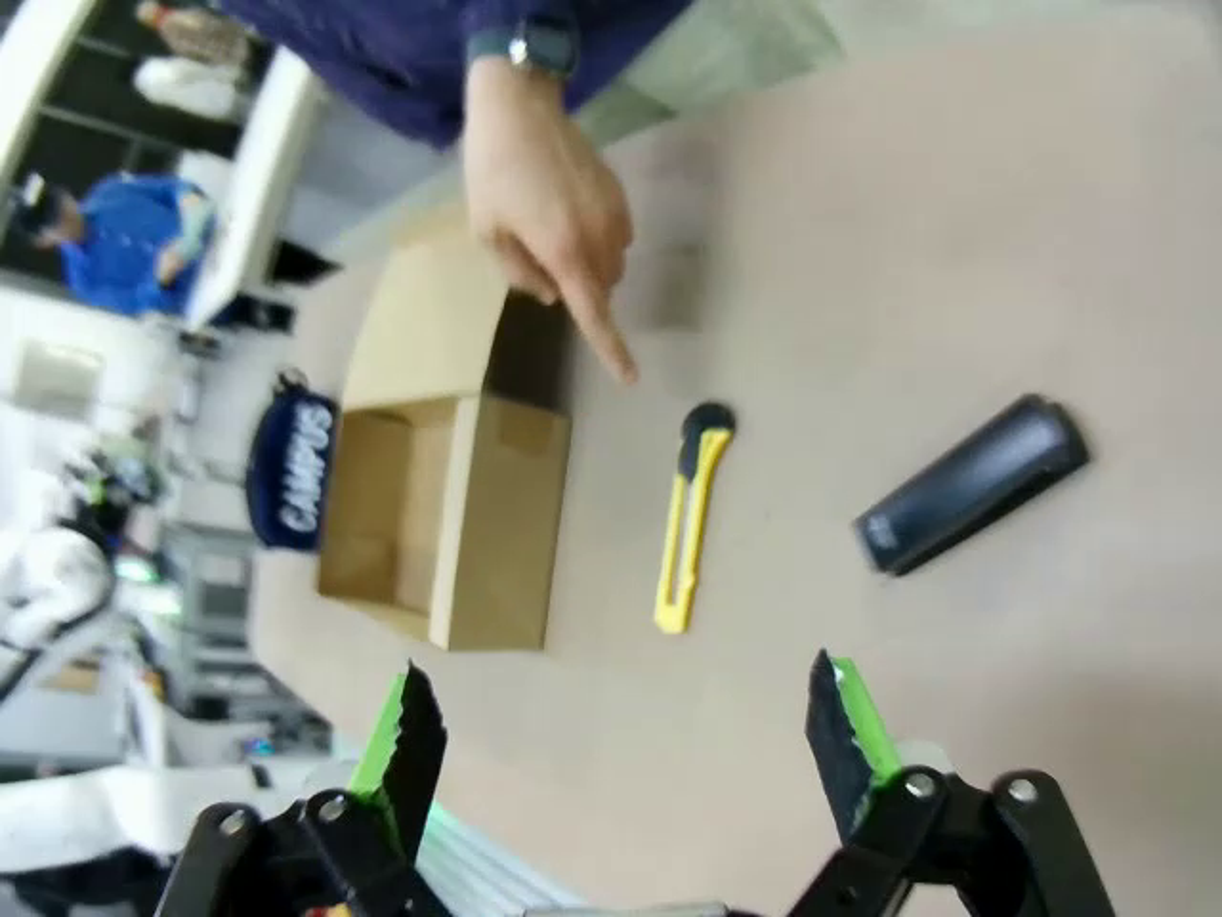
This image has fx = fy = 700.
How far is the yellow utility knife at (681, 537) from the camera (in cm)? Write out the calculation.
True size ≈ 14.5 cm
Edges: (660, 629), (714, 404)
Apparent size = √((714 - 660)² + (629 - 404)²) = 231 px
Depth = focal length · true size / apparent size = 700 · 14.5 / 231 = 43.9 cm
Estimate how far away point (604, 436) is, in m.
0.500
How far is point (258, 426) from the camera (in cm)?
78.3
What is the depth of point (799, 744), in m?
0.360
